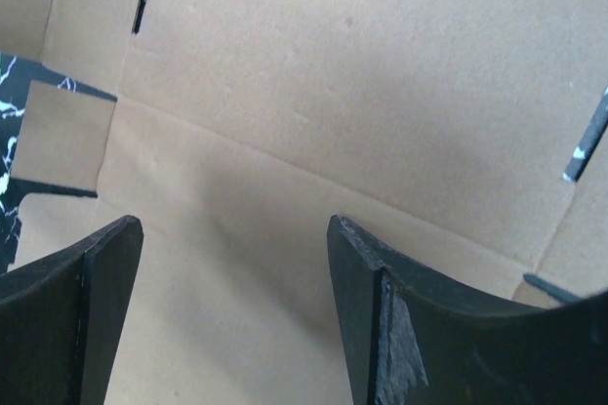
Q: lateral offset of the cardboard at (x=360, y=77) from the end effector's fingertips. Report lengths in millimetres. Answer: right by 46 mm
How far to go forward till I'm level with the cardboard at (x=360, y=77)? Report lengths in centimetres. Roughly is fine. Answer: 4 cm
